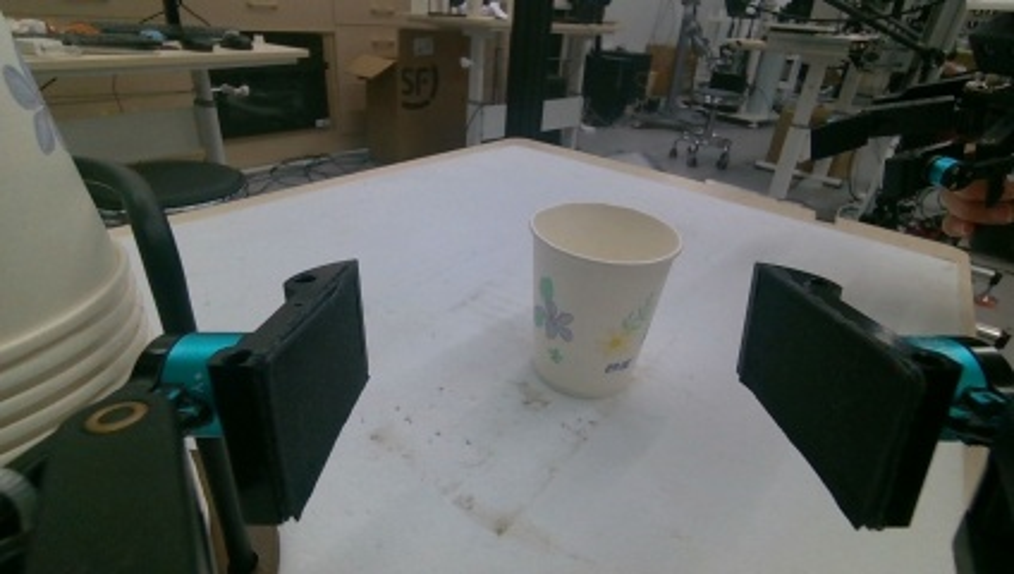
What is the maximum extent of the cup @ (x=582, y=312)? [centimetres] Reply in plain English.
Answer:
Around 9.9 cm long.
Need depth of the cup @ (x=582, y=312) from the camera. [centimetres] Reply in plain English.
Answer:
About 23.3 cm from the camera.
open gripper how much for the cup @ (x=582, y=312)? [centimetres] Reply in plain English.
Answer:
I'd put it at 5.6 cm.
